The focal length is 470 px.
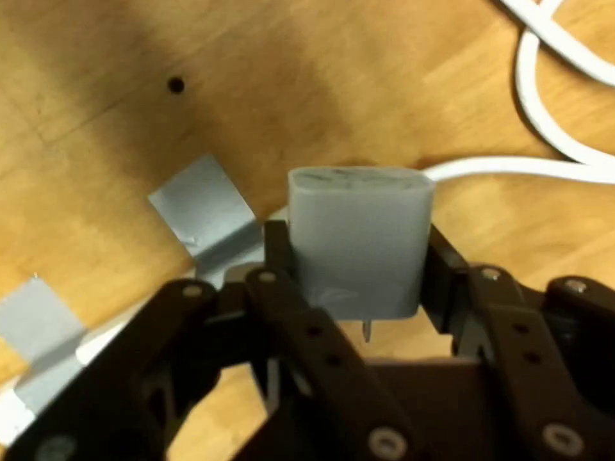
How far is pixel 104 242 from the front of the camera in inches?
10.92

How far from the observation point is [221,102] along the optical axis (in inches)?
10.32

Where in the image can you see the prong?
(366, 331)

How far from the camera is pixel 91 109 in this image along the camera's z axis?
0.831ft

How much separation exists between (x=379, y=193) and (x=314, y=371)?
0.071m

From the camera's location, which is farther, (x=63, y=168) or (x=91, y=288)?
(x=91, y=288)

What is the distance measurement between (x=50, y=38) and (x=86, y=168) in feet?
0.230

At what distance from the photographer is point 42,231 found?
0.270m

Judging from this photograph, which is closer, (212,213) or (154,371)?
(154,371)

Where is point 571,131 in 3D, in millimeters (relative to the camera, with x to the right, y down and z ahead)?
(158, -60, 296)

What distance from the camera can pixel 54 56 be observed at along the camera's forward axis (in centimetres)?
24.3

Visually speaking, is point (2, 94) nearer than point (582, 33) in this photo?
Yes

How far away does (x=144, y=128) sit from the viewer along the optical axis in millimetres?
260

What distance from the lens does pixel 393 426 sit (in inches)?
2.77

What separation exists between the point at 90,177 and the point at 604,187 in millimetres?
315

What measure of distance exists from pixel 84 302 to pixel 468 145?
0.255 m

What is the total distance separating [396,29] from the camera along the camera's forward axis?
263mm

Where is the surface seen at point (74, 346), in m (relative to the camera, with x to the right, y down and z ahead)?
(-0.142, 0.071, 0.277)
